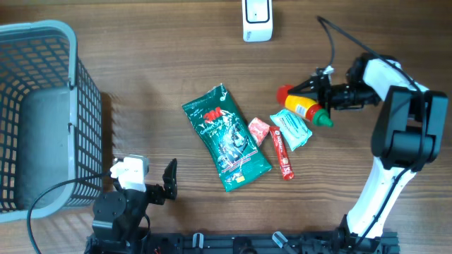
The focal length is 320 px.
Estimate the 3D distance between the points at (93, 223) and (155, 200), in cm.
17.0
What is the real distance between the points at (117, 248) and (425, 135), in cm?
57.4
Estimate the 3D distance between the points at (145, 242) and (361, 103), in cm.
59.3
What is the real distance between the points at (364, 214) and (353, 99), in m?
0.278
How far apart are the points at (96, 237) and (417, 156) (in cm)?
56.9
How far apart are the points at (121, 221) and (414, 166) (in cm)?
51.6
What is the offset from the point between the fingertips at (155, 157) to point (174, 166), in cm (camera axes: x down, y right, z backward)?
1.7, 4.7, 1.9
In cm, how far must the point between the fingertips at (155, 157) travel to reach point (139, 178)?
8.1
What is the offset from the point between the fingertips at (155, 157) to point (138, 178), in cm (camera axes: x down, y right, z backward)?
3.8, -2.0, 7.2
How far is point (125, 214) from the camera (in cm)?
56.3
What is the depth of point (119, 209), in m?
0.553
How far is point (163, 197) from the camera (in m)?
0.690
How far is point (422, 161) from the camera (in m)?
0.543
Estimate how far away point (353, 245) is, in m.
0.683
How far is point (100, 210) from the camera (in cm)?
55.0
